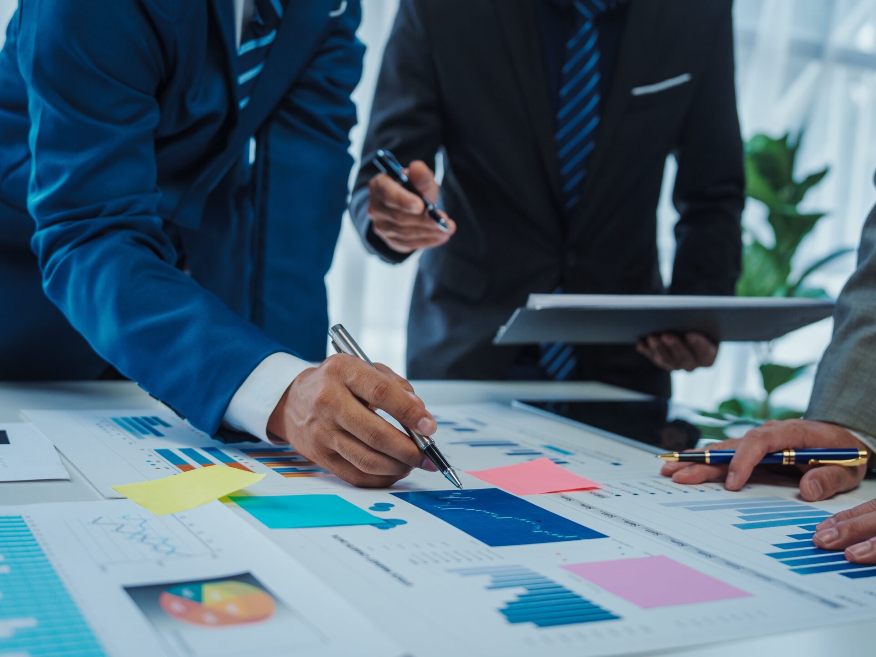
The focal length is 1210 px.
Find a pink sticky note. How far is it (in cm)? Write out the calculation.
Location: (654, 581)
Edge pixels: (563, 567), (748, 593)
Apparent size = √((748 - 563)² + (593 - 567)²) = 187 px
True size ≈ 9.1 cm
Depth = focal length × true size / apparent size = 1210 × 9.1 / 187 = 58.9 cm
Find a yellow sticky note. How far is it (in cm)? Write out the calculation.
Location: (187, 489)
Edge pixels: (110, 487), (263, 475)
Apparent size = √((263 - 110)² + (487 - 475)²) = 153 px
True size ≈ 8.6 cm
Depth = focal length × true size / apparent size = 1210 × 8.6 / 153 = 68.0 cm
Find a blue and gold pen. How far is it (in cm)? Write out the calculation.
Location: (774, 457)
Edge pixels: (658, 457), (865, 457)
Apparent size = 865 - 658 = 207 px
True size ≈ 13.6 cm
Depth = focal length × true size / apparent size = 1210 × 13.6 / 207 = 79.5 cm
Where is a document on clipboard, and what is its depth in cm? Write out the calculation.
Location: (658, 318)
Edge pixels: (501, 327), (831, 313)
Apparent size = √((831 - 501)² + (327 - 313)²) = 330 px
True size ≈ 29.2 cm
Depth = focal length × true size / apparent size = 1210 × 29.2 / 330 = 107.1 cm
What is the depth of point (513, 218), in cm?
134.7
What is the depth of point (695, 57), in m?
1.38
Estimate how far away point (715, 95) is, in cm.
141.2
